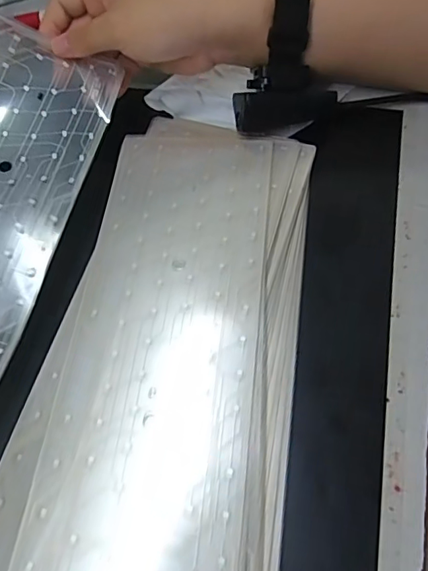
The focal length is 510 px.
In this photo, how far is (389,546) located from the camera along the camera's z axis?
10.90 inches

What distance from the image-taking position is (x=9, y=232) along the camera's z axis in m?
0.319

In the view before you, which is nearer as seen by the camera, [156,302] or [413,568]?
[413,568]

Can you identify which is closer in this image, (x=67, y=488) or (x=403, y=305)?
(x=67, y=488)

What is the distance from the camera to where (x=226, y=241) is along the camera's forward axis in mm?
328

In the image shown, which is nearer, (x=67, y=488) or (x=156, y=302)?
(x=67, y=488)

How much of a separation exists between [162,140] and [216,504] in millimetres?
236

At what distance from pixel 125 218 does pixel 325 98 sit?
16.9 centimetres

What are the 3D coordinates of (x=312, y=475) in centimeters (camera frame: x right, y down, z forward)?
(5.0, 9.6, 29.2)

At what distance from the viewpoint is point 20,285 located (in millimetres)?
315

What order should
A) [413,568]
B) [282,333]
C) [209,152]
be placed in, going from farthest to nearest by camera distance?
[209,152] → [282,333] → [413,568]

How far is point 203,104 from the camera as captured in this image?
14.95 inches

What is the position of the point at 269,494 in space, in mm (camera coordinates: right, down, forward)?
(27, 103, 286)

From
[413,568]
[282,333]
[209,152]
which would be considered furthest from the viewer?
[209,152]

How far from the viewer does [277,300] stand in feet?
1.054

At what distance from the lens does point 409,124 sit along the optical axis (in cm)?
36.8

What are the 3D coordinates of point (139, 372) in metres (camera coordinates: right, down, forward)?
(-0.043, 0.046, 0.301)

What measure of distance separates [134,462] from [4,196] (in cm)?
18.2

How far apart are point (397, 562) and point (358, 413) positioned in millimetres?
67

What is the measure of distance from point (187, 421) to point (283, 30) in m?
0.248

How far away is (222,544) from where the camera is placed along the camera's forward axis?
0.880 ft

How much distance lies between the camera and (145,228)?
338mm

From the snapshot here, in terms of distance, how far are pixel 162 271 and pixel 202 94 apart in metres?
0.152
